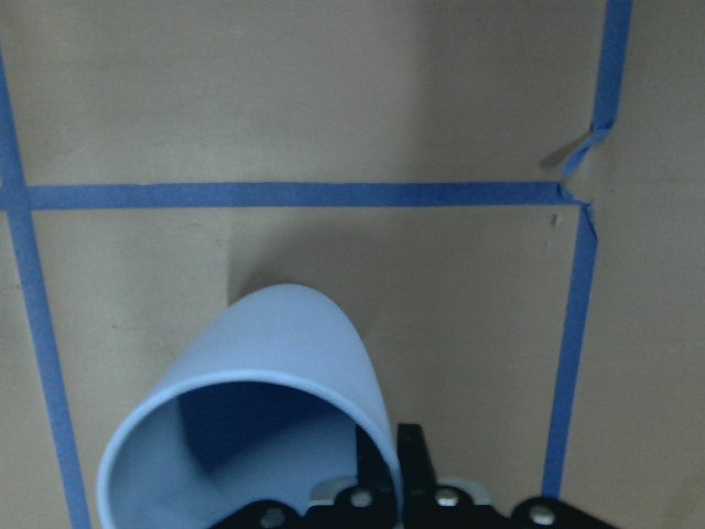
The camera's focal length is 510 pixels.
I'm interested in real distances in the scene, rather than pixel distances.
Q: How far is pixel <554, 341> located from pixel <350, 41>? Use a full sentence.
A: distance from pixel <554, 341> to pixel <350, 41> is roughly 6.3 inches
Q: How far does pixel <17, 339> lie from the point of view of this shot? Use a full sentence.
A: Along the camera's viewing axis, pixel <17, 339> is 8.9 inches out.
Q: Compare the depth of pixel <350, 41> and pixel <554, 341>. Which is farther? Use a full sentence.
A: Comparing pixel <350, 41> with pixel <554, 341>, the object at greater depth is pixel <554, 341>.
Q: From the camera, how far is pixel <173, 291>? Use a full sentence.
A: Pixel <173, 291> sits 8.8 inches from the camera.
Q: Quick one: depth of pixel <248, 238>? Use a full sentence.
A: Pixel <248, 238> sits 8.5 inches from the camera.
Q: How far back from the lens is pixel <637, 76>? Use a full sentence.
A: The camera is separated from pixel <637, 76> by 8.0 inches.
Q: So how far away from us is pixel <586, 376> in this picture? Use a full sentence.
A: Measured from the camera, pixel <586, 376> is 9.6 inches away.
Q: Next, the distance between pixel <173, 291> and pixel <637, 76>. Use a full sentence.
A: The segment joining pixel <173, 291> and pixel <637, 76> has a length of 8.3 inches.
